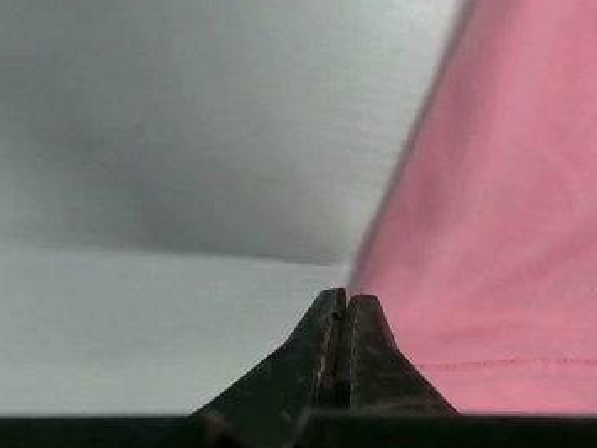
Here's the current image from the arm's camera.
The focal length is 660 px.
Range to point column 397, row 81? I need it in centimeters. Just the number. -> 12.8
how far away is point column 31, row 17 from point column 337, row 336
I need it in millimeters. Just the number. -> 76
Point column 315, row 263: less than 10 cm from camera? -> no
